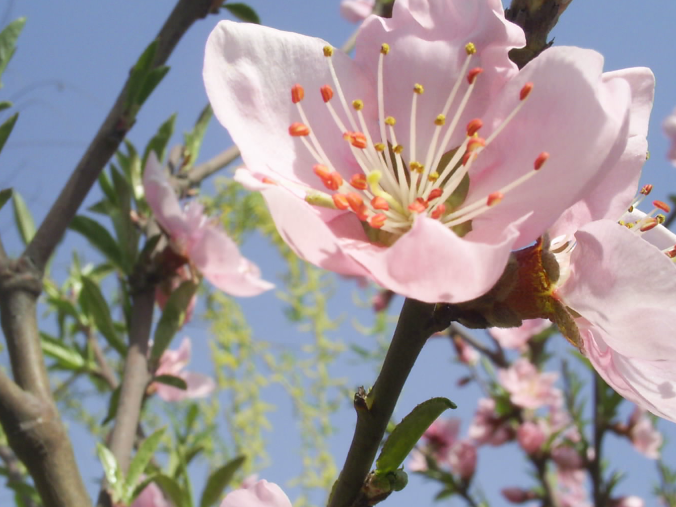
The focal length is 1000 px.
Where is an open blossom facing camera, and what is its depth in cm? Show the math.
Location: (417, 135)
Opposite edges: (222, 123), (621, 144)
Size in the image = √((621 - 222)² + (144 - 123)²) = 400 px
Physical size ≈ 4.0 cm
Depth = focal length · physical size / size in the image = 1000 · 4.0 / 400 = 10.0 cm
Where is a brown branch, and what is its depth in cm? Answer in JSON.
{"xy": [122, 108], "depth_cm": 15.7}
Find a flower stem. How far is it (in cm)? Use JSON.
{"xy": [370, 431], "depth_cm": 9.0}
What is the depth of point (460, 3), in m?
0.10
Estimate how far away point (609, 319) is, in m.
0.09
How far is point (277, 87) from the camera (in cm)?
10.3
